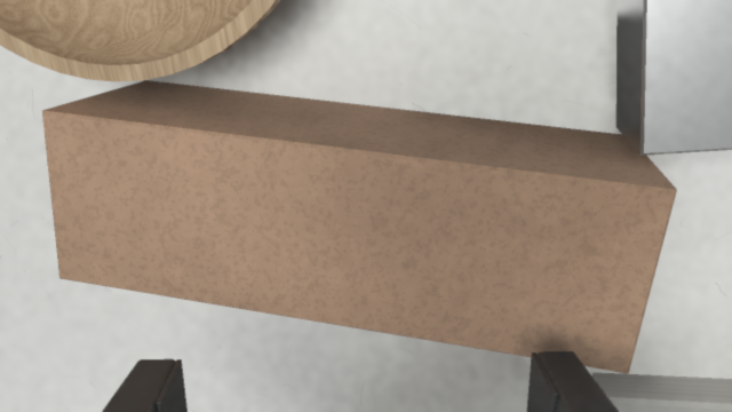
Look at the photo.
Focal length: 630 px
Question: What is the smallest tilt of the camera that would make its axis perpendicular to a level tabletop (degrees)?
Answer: 22

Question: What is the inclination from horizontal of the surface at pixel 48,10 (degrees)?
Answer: 51

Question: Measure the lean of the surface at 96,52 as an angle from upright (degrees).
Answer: 18

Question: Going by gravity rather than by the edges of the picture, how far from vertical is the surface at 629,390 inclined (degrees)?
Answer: 0

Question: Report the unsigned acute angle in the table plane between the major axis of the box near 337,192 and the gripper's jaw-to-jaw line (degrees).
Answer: 5

